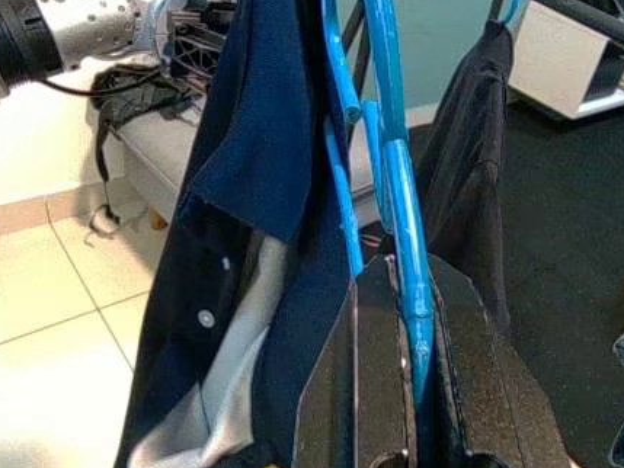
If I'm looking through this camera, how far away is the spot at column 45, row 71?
approx. 0.366 m
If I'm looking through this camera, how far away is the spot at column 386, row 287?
approx. 0.086 m
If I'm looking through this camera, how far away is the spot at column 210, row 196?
approx. 0.223 m
